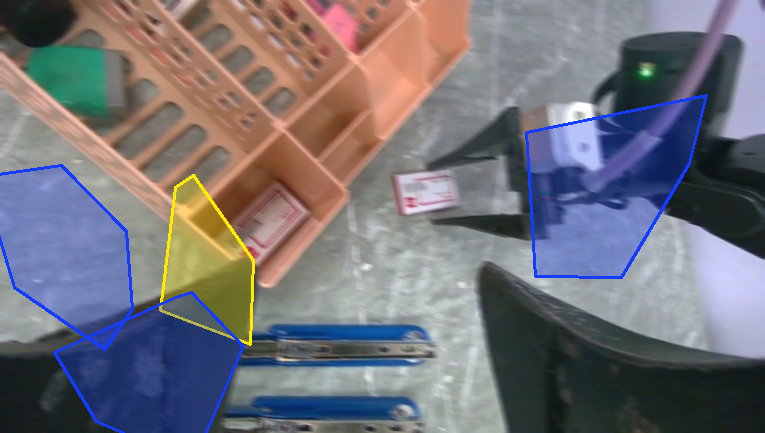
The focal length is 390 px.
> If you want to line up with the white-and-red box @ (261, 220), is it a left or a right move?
left
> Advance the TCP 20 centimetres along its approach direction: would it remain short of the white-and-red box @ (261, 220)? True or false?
false
